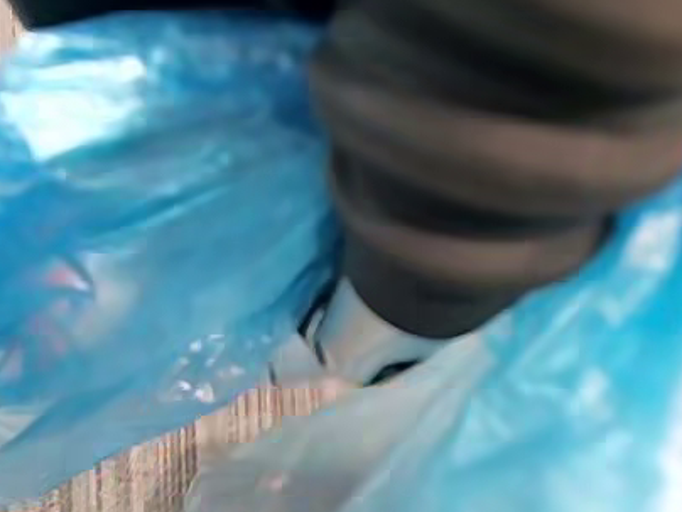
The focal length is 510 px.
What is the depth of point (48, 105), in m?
0.067
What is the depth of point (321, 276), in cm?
8.1
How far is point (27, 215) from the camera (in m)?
0.072
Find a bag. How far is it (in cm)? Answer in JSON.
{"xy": [117, 235], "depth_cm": 7.2}
